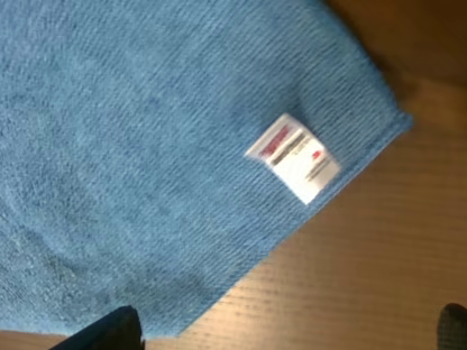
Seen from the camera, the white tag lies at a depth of 5.6 inches.
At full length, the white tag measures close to 1.3 inches.
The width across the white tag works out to 0.8 inches.
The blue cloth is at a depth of 6.3 inches.
